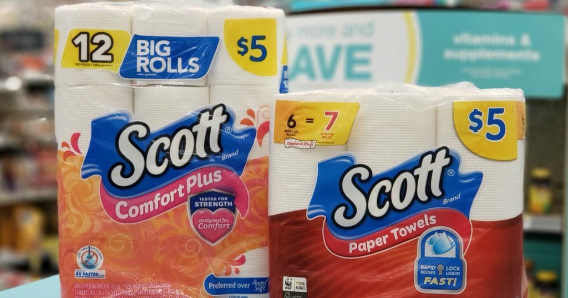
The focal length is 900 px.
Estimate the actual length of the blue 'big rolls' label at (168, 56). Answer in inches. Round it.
5 inches.
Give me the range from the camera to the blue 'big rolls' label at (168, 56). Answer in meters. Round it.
1.22 meters.
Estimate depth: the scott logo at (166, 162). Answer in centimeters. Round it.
122 centimeters.
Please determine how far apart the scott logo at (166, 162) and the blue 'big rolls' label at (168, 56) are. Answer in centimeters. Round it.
14 centimeters.
